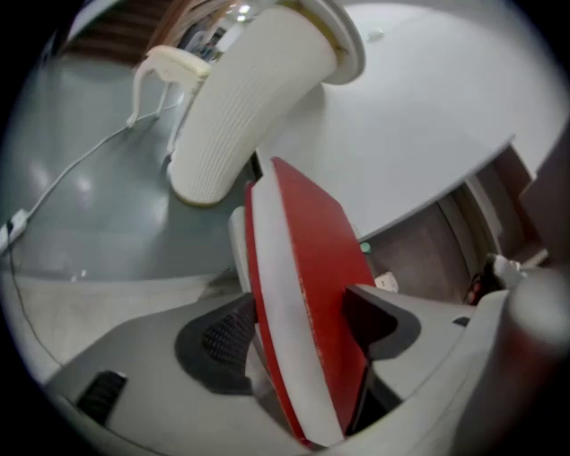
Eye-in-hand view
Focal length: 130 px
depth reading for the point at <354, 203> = 448 mm
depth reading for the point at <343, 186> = 478 mm
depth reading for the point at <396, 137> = 341 mm
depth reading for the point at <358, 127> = 431 mm
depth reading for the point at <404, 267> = 310 mm
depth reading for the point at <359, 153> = 435 mm
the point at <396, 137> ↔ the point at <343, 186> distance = 276 mm
